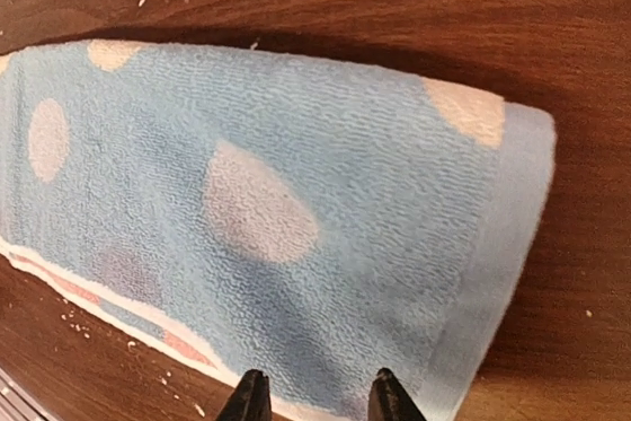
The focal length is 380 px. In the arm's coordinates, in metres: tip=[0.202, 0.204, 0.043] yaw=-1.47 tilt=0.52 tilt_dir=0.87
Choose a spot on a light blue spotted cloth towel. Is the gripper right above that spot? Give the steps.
Light blue spotted cloth towel: at (314, 222)
Spot straight below the gripper: (340, 355)
Error right in the picture ≈ -0.008 m
Error up in the picture ≈ 0.042 m
Picture right, in the arm's axes = (cos(yaw), sin(yaw)) = (cos(-1.47), sin(-1.47)) = (0.101, -0.995)
Picture up, in the arm's axes = (-sin(yaw), cos(yaw)) = (0.995, 0.101)
Move = error right · picture right + error up · picture up = -0.008 · (0.101, -0.995) + 0.042 · (0.995, 0.101) = (0.041, 0.012) m
New position = tip + move = (0.202, 0.204) + (0.041, 0.012) = (0.243, 0.216) m
Length of the move = √(0.041² + 0.012²) = 0.043 m
Lined up (within 0.02 m)? 0.043 ≥ 0.02, so no
